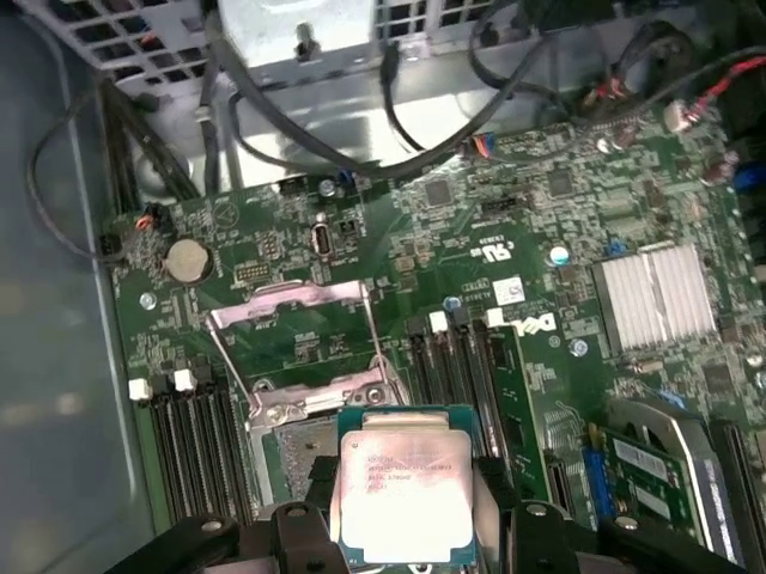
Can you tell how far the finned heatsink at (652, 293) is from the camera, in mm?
212 mm.
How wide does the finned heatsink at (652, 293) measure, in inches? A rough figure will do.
2 in.
